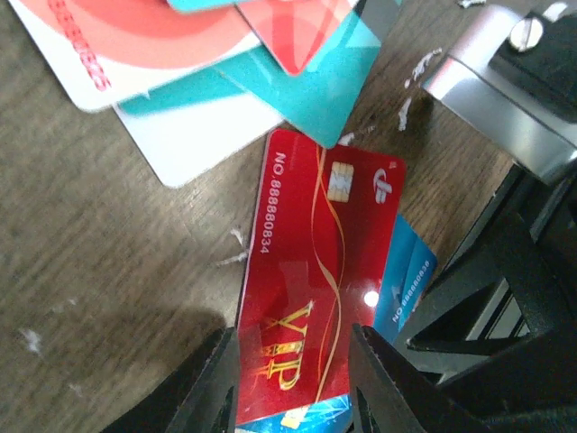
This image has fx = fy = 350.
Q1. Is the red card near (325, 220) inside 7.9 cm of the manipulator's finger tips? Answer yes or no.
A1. yes

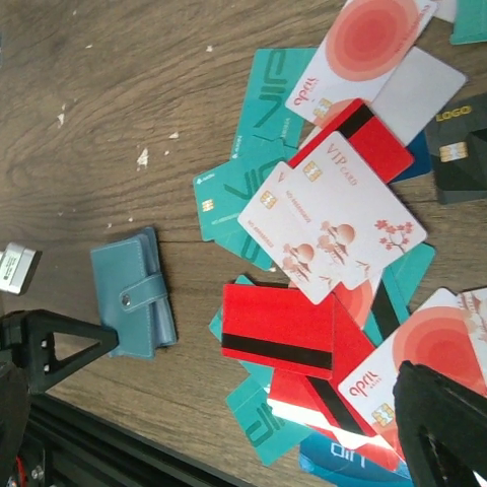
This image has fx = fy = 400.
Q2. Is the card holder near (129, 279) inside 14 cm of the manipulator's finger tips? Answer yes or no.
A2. no

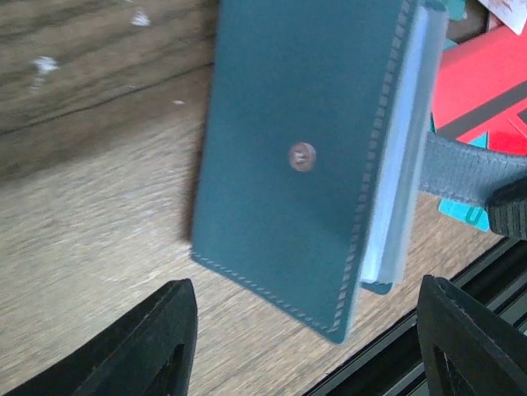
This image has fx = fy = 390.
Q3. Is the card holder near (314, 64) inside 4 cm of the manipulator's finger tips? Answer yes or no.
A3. no

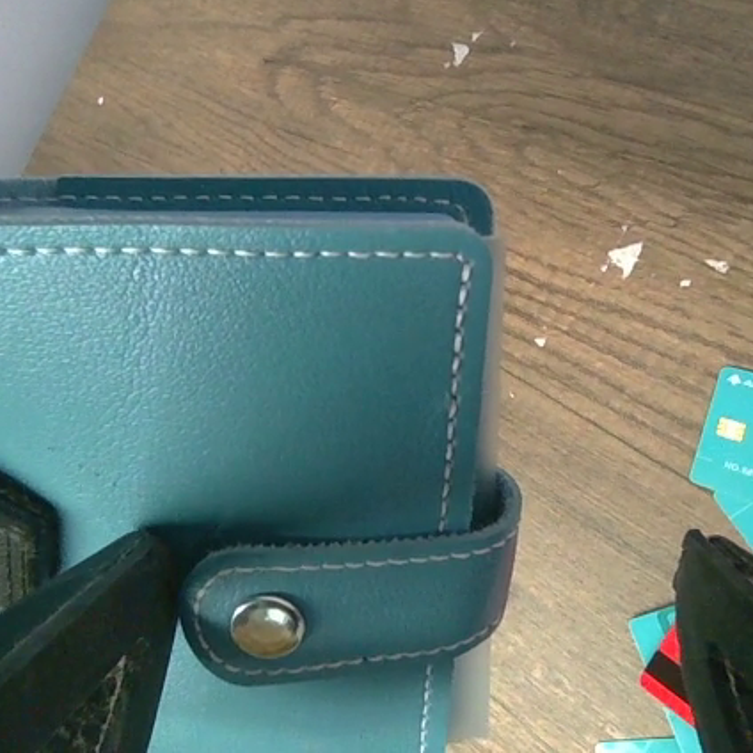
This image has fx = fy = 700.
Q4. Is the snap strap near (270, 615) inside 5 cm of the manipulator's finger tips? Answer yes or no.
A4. yes

